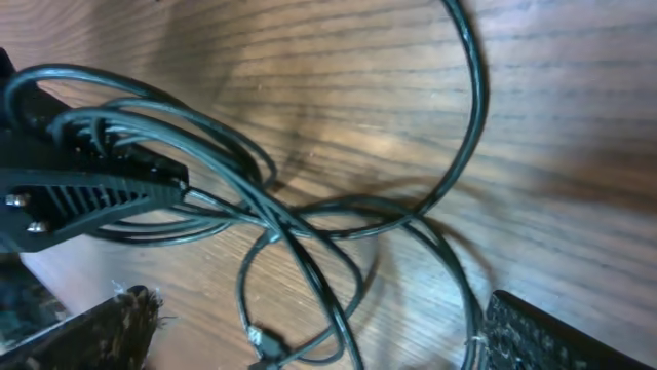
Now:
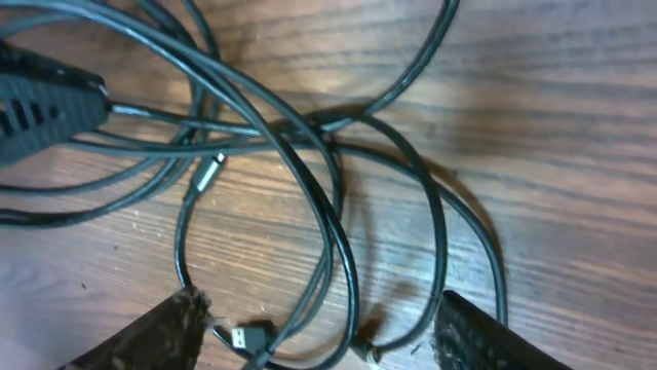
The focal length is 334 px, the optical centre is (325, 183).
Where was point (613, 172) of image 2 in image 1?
[514, 234]
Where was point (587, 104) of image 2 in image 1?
[491, 173]
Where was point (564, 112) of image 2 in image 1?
[473, 177]
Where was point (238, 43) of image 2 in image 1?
[246, 89]
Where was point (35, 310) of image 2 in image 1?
[112, 266]
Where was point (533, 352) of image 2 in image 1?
on the gripper
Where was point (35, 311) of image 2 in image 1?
[112, 267]
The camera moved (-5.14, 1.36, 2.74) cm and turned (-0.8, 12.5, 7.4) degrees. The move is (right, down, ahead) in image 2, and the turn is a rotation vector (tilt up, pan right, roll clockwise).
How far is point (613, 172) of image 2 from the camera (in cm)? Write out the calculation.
In image 1: (514, 234)
Lens distortion: small
With the camera's turn undone = (514, 234) rotated by (0.8, -12.5, -7.4) degrees = (431, 207)
Parallax in x = 431 - 613 = -182 px
Pixels from centre = 431 - 325 = 106 px
Depth = (focal length * move right - pixels from centre * move ahead) / parallax = (334 * (-5.14) - 106 * 2.74) / (-182) = (-1716.76 - 290.44) / (-182) = -2007.2 / (-182) = 11.0 cm
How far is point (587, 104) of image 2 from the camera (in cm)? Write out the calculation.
In image 1: (491, 173)
Lens distortion: small
With the camera's turn undone = (491, 173) rotated by (0.8, -12.5, -7.4) degrees = (405, 154)
Parallax in x = 405 - 587 = -182 px
Pixels from centre = 405 - 325 = 80 px
Depth = (focal length * move right - pixels from centre * move ahead) / parallax = (334 * (-5.14) - 80 * 2.74) / (-182) = (-1716.76 - 219.2) / (-182) = -1935.96 / (-182) = 10.6 cm
